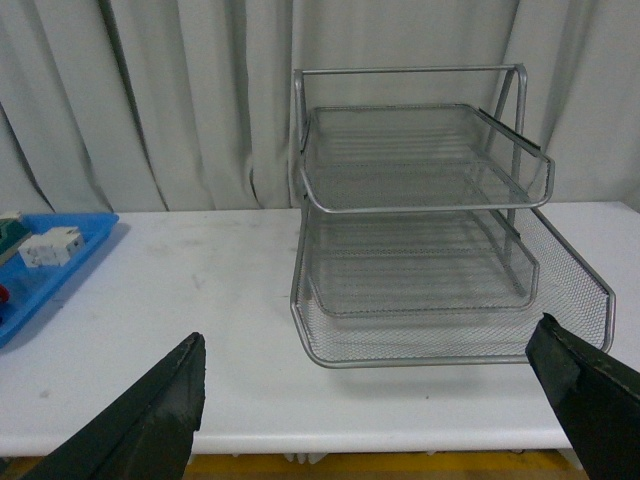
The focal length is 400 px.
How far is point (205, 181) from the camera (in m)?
0.713
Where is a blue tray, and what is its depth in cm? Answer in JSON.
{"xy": [36, 294], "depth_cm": 50.1}
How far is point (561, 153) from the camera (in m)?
0.678
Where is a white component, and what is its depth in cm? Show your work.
Pixel: (54, 247)
Opposite edges: (23, 259), (82, 237)
Span in pixels = √((82 − 23)² + (259 − 237)²) = 63 px
Real span ≈ 8.9 cm
Distance = focal length × real span / span in pixels = 400 × 8.9 / 63 = 56.5 cm
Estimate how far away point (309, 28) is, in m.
0.584
